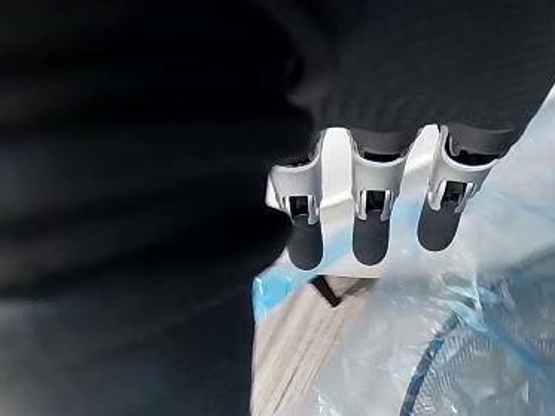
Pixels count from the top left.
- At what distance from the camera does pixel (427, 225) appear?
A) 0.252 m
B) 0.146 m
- B
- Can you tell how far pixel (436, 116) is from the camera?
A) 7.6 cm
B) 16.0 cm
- A
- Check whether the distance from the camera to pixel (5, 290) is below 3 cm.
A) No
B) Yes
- A
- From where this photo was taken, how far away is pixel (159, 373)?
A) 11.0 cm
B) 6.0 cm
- B
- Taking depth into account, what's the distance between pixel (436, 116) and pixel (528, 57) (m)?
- 0.016 m
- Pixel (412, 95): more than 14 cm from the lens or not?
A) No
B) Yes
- A
